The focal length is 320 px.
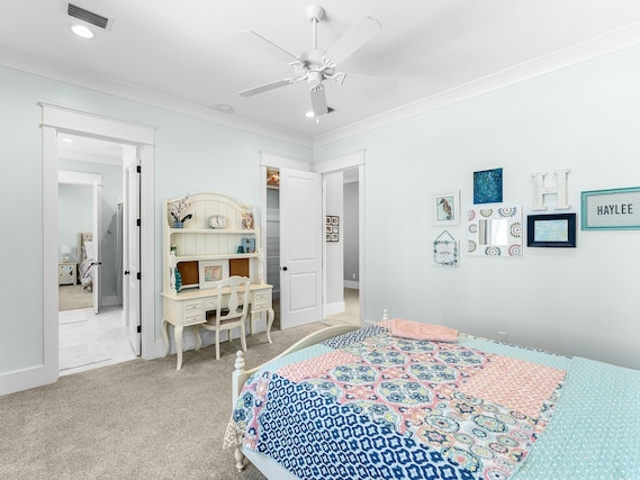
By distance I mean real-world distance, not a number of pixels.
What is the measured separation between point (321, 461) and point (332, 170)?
3.93 m

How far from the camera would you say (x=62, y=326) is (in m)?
4.46

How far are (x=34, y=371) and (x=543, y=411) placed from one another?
3.70 m

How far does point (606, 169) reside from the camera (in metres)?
2.56

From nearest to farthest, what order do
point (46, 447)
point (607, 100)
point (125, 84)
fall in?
1. point (46, 447)
2. point (607, 100)
3. point (125, 84)

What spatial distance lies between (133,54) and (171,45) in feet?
1.30

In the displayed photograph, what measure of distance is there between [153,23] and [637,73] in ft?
11.5

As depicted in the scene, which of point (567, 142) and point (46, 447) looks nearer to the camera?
point (46, 447)

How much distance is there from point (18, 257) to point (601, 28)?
16.1ft

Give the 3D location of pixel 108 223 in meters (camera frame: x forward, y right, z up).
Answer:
(5.91, -3.94, 0.32)

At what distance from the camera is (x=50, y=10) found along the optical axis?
83.8 inches

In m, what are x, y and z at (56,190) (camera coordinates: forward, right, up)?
(2.89, -2.42, 0.45)

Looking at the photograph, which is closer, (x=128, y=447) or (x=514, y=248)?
(x=128, y=447)

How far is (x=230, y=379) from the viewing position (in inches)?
117

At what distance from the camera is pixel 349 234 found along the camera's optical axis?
854 centimetres

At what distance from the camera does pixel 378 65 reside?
2.83 m

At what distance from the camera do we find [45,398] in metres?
2.56

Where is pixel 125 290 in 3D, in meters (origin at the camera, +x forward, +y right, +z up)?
(4.23, -2.59, -0.67)

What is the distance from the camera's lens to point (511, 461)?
107 centimetres

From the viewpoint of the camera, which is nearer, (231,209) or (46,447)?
(46,447)

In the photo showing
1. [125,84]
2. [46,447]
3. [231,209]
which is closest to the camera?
[46,447]

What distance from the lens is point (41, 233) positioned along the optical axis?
2.77m

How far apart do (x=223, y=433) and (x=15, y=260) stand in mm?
2280
